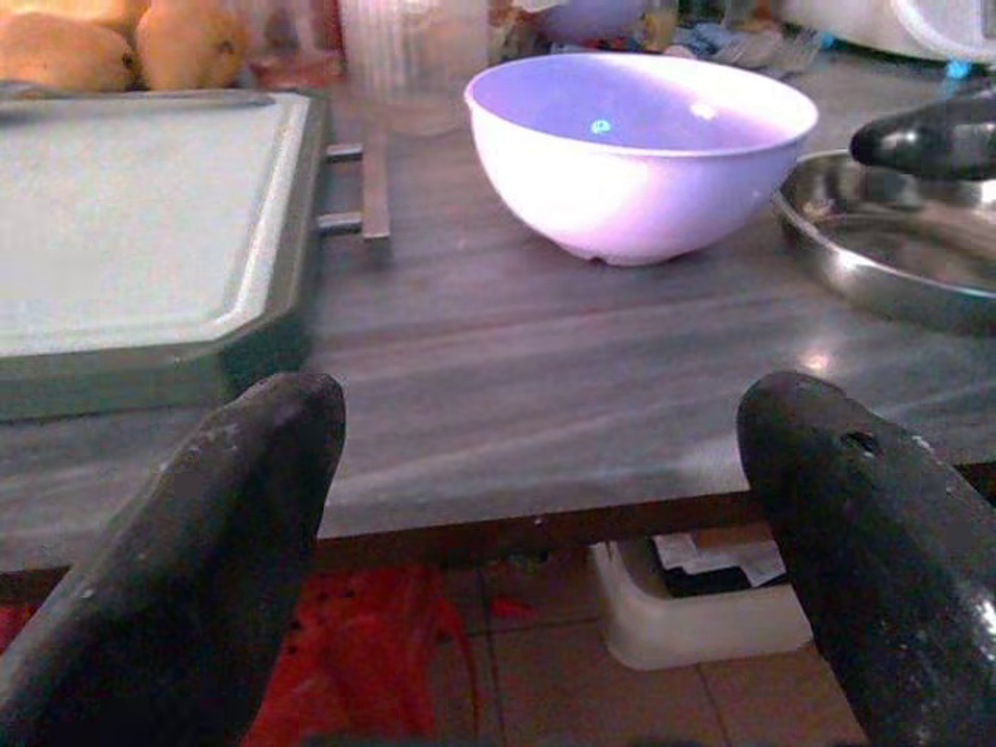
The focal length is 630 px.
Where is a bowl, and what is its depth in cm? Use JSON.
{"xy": [634, 159], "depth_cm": 20.8}
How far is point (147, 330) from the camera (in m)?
0.192
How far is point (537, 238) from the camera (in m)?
0.291
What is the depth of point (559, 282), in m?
0.261
